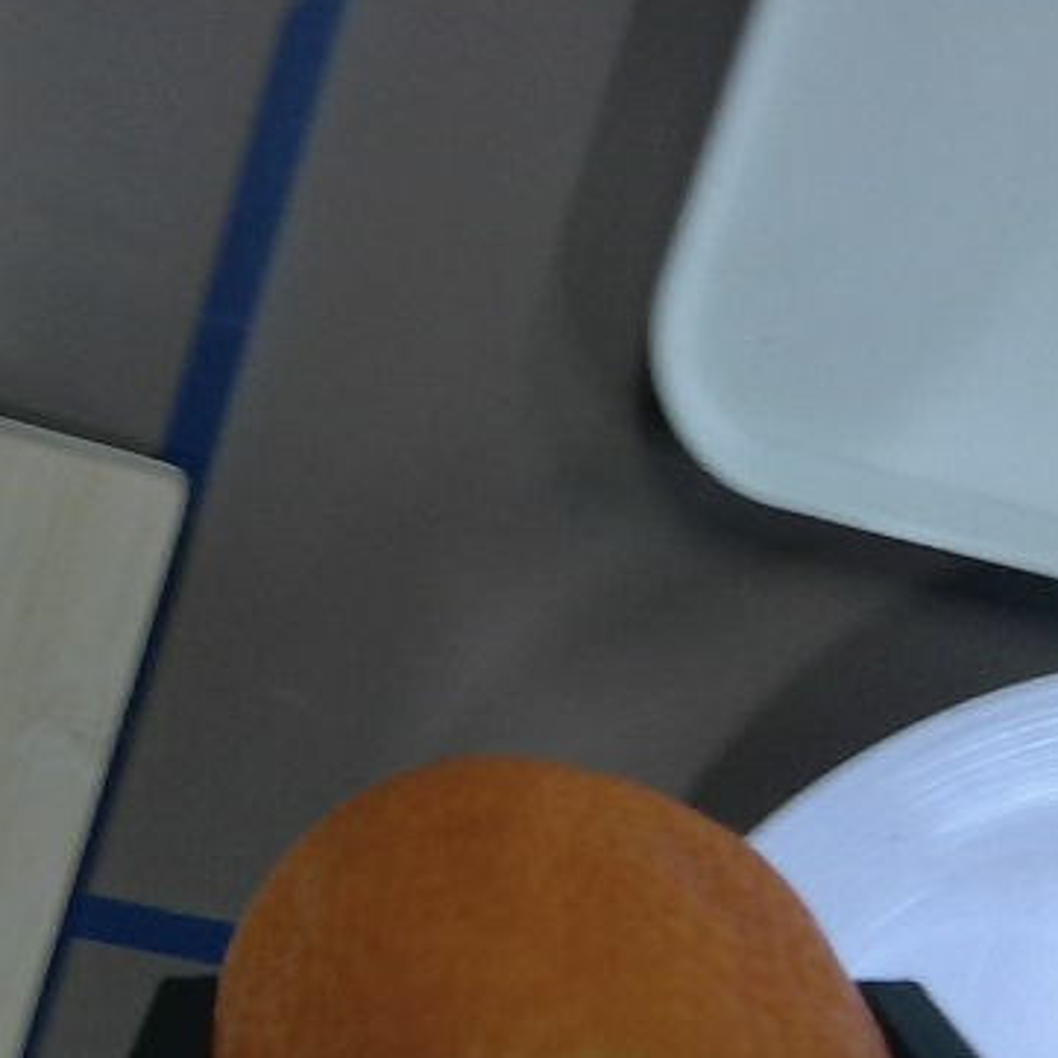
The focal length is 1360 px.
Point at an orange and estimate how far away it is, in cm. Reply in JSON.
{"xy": [529, 1018], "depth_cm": 10.9}
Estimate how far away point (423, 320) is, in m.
0.246
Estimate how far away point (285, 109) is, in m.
0.235
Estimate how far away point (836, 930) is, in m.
0.267
